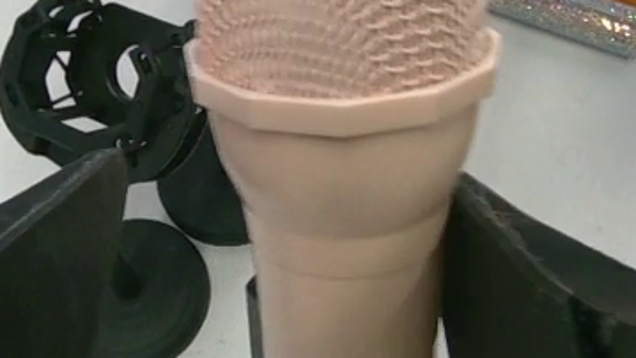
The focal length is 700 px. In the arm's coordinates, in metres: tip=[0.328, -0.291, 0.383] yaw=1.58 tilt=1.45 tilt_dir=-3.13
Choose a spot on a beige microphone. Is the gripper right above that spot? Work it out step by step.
Beige microphone: at (342, 55)
Where the gripper would land: (270, 171)
Offset right in the image ≈ 0.013 m
Offset up in the image ≈ -0.007 m (measured parallel to the ground, though from here the point appears above the landing spot)
Image right, in the arm's axes = (cos(yaw), sin(yaw)) = (cos(1.58), sin(1.58)) = (-0.009, 1.000)
Image up, in the arm's axes = (-sin(yaw), cos(yaw)) = (-1.000, -0.009)
Move = offset right × image right + offset up × image up = 0.013 × (-0.009, 1.000) + (-0.007) × (-1.000, -0.009) = (0.007, 0.013) m
Target = tip + move = (0.328, -0.291) + (0.007, 0.013) = (0.335, -0.278) m
Distance to move = √(0.007² + 0.013²) = 0.015 m
Lined up (within 0.02 m)? 0.015 < 0.02, so yes
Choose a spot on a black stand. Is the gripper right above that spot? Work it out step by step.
Black stand: at (158, 291)
Where the gripper would land: (270, 171)
Offset right in the image ≈ -0.097 m
Offset up in the image ≈ 0.078 m (measured parallel to the ground, though from here the point appears below the landing spot)
Image right, in the arm's axes = (cos(yaw), sin(yaw)) = (cos(1.58), sin(1.58)) = (-0.009, 1.000)
Image up, in the arm's axes = (-sin(yaw), cos(yaw)) = (-1.000, -0.009)
Move = offset right × image right + offset up × image up = -0.097 × (-0.009, 1.000) + 0.078 × (-1.000, -0.009) = (-0.077, -0.098) m
Target = tip + move = (0.328, -0.291) + (-0.077, -0.098) = (0.251, -0.389) m
Distance to move = √((-0.077)² + (-0.098)²) = 0.125 m
Lined up (within 0.02 m)? 0.125 ≥ 0.02, so no
